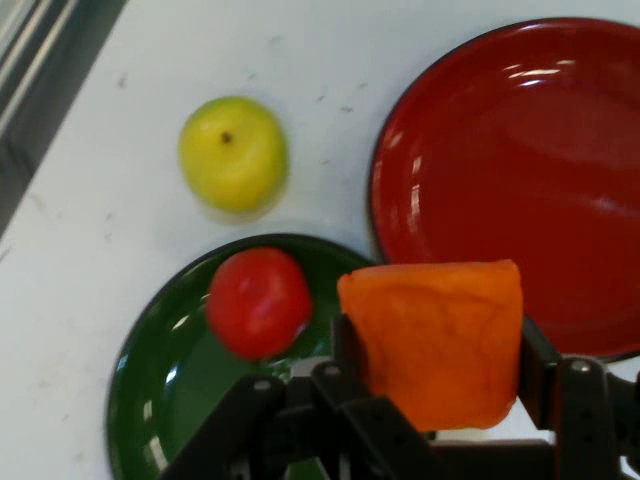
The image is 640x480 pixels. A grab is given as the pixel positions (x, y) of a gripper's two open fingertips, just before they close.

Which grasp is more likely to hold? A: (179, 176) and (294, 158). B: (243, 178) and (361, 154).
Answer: A

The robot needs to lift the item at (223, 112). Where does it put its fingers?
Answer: [[187, 194], [284, 120]]

